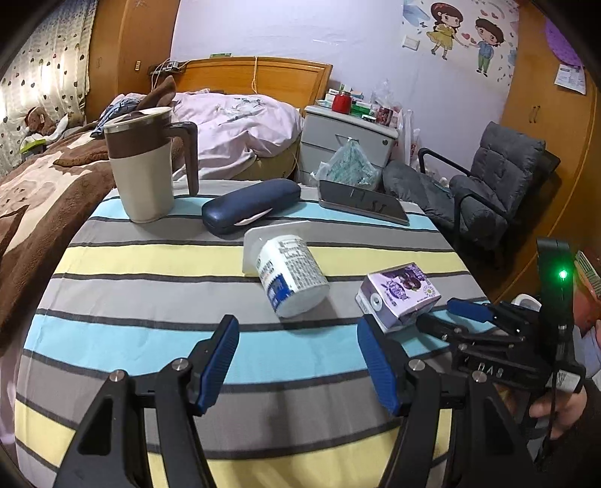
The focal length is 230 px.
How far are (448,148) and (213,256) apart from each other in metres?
1.384

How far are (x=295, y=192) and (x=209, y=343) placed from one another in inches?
10.36

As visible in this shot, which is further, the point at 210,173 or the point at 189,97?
the point at 189,97

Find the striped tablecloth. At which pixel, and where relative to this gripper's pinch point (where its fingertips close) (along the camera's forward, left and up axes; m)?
(150,330), offset (0.023, 0.119, -0.024)

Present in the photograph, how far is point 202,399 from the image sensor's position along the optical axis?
6.0 cm

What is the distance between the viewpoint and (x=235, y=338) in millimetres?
106

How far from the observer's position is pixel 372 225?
0.326 metres

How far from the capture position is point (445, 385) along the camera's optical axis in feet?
0.202

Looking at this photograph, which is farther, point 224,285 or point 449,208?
point 449,208

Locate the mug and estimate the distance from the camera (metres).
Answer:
[144, 165], 0.197 metres

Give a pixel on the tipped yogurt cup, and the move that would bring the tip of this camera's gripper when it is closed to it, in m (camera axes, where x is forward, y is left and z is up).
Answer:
(290, 276), offset (0.036, 0.004, 0.022)

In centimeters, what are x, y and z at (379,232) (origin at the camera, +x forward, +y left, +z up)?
(31.6, -11.8, 3.8)

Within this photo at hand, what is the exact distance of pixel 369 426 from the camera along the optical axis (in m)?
0.132

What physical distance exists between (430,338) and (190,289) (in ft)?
0.783

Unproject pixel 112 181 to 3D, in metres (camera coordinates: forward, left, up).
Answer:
(0.337, 0.375, 0.156)

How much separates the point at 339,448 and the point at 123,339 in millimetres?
184

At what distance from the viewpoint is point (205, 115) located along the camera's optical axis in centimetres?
83.5

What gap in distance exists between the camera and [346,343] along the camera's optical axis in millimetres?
184

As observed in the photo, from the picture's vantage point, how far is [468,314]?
0.194 metres

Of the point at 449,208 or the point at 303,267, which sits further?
the point at 449,208
